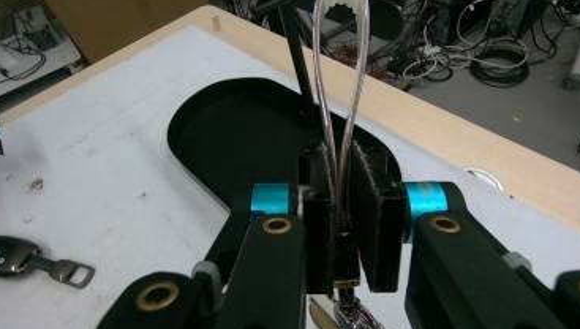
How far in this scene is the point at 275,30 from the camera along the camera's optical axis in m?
1.504

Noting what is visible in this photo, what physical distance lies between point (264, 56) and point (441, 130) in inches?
12.03

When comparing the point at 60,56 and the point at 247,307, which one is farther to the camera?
the point at 60,56

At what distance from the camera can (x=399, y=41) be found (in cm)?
153.9

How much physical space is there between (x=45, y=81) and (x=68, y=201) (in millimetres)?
1824

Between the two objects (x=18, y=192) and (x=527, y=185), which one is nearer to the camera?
(x=527, y=185)

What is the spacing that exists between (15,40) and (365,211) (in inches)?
99.74

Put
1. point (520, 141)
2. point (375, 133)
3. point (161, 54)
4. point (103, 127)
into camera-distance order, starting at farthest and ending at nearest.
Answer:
point (520, 141) → point (161, 54) → point (103, 127) → point (375, 133)

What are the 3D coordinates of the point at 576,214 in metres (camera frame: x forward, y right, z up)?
(0.301, 0.260, -0.045)

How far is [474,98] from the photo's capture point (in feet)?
4.167

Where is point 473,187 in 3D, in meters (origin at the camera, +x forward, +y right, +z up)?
(0.325, 0.178, -0.022)

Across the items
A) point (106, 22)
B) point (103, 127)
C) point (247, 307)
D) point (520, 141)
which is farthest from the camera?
point (106, 22)

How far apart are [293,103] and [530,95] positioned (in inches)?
47.42

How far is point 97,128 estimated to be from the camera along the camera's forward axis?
49.0cm

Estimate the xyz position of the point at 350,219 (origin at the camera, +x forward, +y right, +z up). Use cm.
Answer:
(9.5, 1.7, -1.5)

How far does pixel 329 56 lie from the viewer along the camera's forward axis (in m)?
1.590

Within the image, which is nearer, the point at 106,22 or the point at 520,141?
the point at 520,141

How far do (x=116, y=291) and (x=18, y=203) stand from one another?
0.205 m

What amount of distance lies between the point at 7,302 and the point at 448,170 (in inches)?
17.58

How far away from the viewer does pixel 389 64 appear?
1.470 metres

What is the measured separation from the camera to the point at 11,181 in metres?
0.451

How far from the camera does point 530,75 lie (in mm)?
1292

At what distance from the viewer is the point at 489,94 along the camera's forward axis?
4.171 ft
